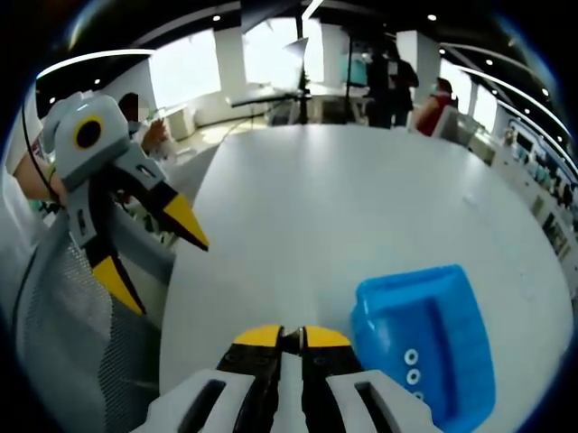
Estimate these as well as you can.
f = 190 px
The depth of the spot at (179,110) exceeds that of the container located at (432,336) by 245 cm.
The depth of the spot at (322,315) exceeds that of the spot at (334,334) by 8 cm.
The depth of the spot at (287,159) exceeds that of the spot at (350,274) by 20 cm.
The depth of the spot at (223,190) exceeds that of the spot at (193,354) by 18 cm.
